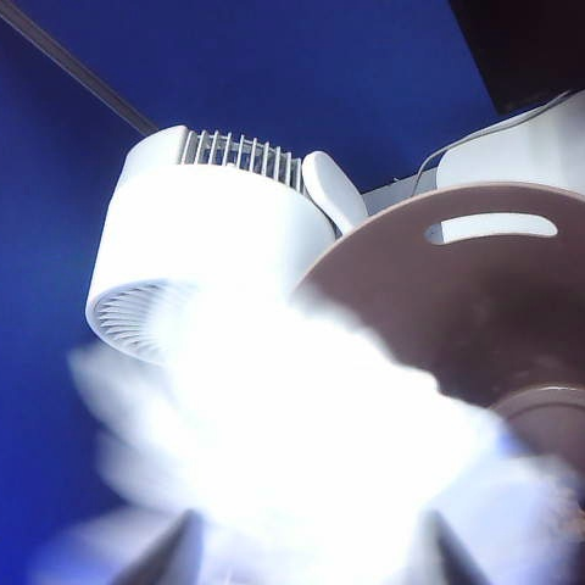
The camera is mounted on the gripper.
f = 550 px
required lateral move for the white fan near x=171, y=233: left
TCP to the white fan near x=171, y=233 along tool axis (mm): 305
